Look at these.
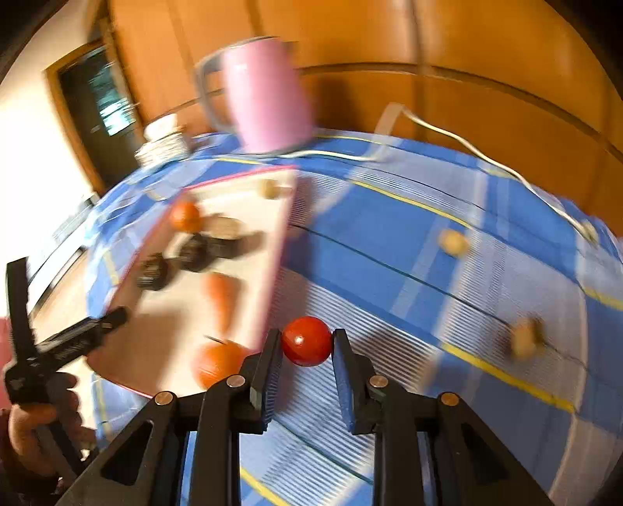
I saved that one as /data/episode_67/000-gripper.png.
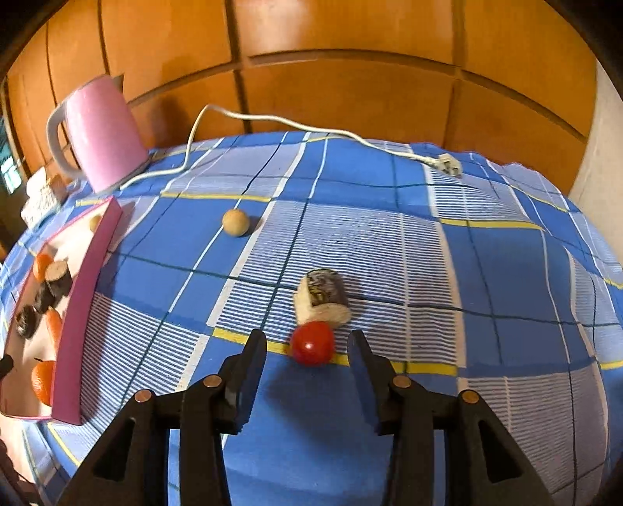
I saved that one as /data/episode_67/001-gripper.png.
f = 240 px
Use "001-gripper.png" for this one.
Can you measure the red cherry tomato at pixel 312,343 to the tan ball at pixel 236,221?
13.2 centimeters
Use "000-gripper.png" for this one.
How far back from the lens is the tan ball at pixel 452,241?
19.4 centimeters
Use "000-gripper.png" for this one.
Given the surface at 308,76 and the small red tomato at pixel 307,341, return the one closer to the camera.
The small red tomato at pixel 307,341
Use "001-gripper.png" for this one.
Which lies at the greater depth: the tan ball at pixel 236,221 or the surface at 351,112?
The surface at 351,112
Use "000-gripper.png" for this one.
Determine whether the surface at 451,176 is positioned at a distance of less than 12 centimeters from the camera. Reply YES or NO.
NO
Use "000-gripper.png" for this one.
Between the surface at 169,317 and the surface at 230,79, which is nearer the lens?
The surface at 169,317
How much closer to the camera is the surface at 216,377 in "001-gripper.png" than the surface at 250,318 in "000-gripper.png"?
11.3 centimeters
